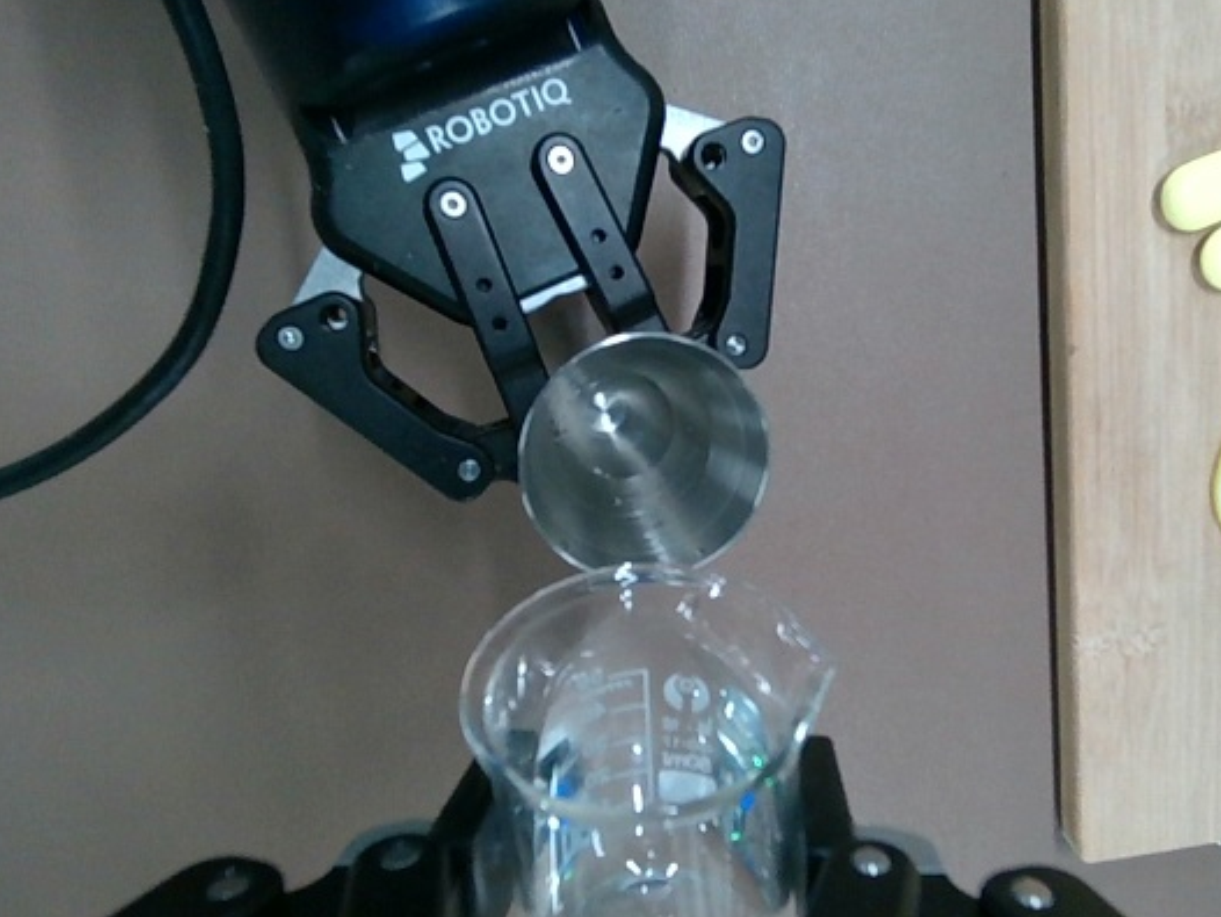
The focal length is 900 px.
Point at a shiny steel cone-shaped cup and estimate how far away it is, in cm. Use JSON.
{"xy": [648, 430], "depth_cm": 15.7}
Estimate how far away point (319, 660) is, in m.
0.315
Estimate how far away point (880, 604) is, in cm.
33.3
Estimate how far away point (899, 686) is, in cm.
34.0
